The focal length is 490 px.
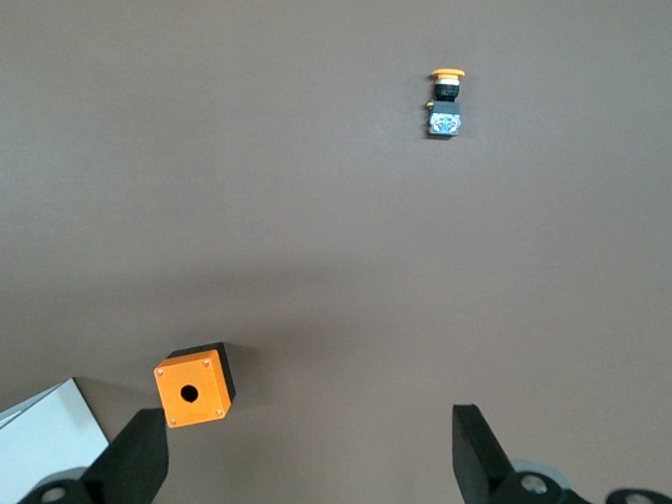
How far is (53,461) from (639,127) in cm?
80.9

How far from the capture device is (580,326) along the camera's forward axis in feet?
2.07

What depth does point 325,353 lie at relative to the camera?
0.65m

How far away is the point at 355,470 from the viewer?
26.33 inches

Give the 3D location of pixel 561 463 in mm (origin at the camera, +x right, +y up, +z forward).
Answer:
(306, -287, 659)

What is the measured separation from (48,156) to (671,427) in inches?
35.16

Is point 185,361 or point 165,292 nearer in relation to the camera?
point 185,361

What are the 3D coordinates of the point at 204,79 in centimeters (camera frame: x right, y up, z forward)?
(-16.4, 21.5, 60.1)

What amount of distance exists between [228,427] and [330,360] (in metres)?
0.17

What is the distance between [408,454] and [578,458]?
0.23 meters

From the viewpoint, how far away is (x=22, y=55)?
602 mm

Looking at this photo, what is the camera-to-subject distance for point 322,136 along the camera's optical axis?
23.91 inches

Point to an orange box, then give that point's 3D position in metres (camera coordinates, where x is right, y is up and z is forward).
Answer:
(194, 392), at (-0.174, -0.173, 0.602)

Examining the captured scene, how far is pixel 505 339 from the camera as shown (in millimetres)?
637

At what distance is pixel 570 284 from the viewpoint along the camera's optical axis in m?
0.62

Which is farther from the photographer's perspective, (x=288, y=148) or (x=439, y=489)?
(x=439, y=489)

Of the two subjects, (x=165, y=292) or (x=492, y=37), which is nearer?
(x=492, y=37)

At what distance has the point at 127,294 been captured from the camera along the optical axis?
0.64 metres
